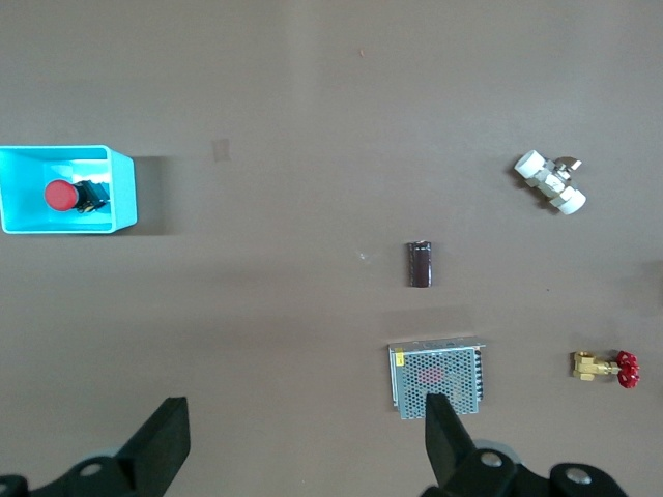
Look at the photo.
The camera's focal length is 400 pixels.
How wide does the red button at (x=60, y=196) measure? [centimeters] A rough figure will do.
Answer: 4 cm.
